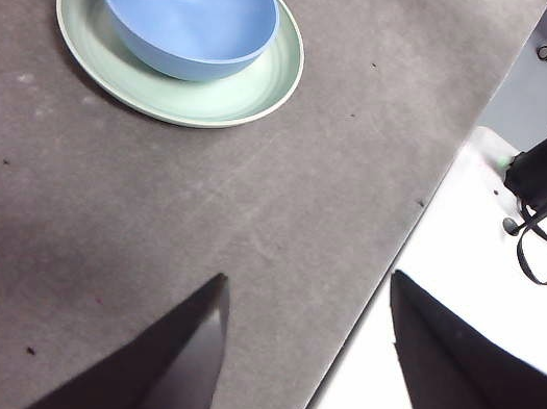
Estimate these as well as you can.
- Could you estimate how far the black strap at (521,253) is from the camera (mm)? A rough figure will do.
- It's roughly 454 millimeters from the lens.
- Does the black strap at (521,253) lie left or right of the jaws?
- I'd say right.
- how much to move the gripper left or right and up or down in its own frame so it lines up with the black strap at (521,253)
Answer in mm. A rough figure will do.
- You'd move 200 millimeters to the right and 160 millimeters down.
